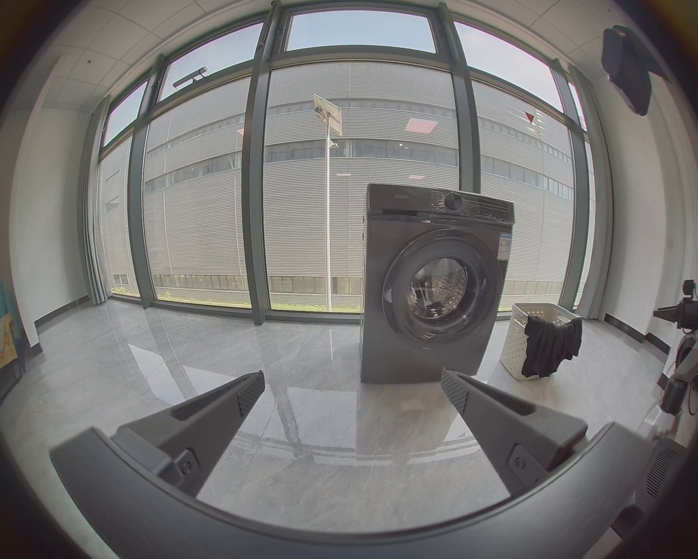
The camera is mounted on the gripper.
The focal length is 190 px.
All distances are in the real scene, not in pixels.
What is the Euclidean distance between pixel (x=203, y=176) and pixel (x=460, y=169)? -> 1951 millimetres
Pixel (x=403, y=179) to pixel (x=423, y=339), how far? -> 1012 millimetres
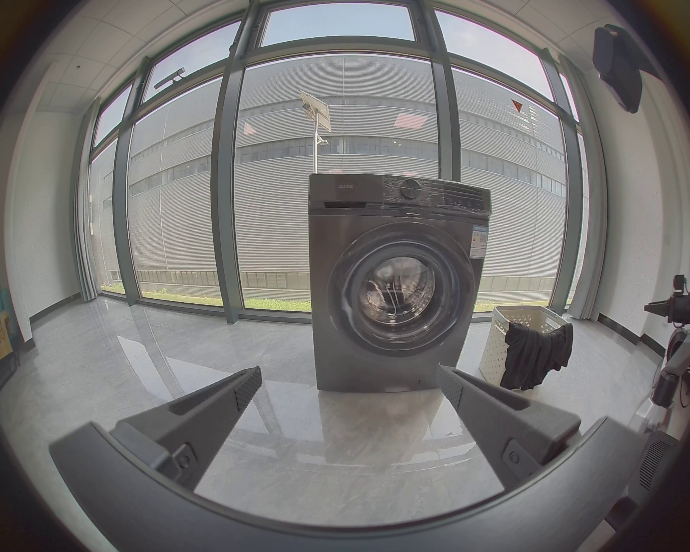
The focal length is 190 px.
What is the Euclidean distance between pixel (x=191, y=288) and pixel (x=463, y=239)? -> 1903 millimetres
Pixel (x=317, y=434) to pixel (x=329, y=277), how far? -> 561 millimetres
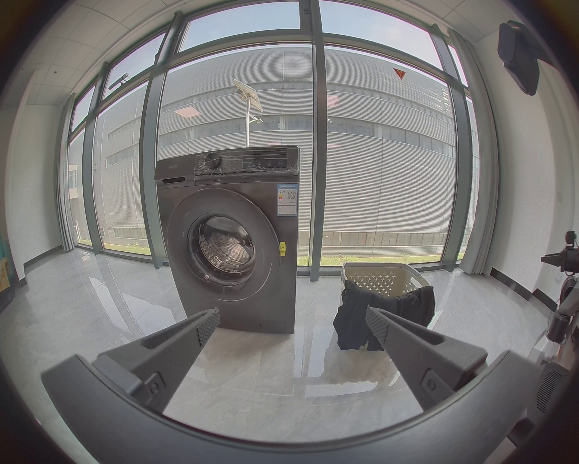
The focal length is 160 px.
What is the Euclidean distance between pixel (x=280, y=348) and pixel (x=329, y=128)? -> 1404 millimetres
Pixel (x=291, y=261) to pixel (x=417, y=180), how far? -> 1335 millimetres
